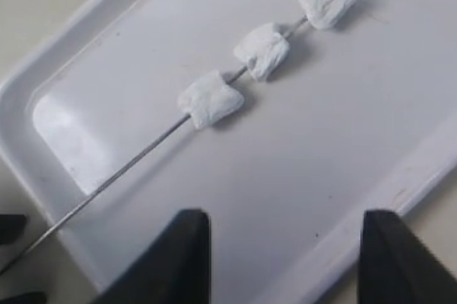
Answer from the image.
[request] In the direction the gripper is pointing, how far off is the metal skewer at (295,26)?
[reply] ~21.4 cm
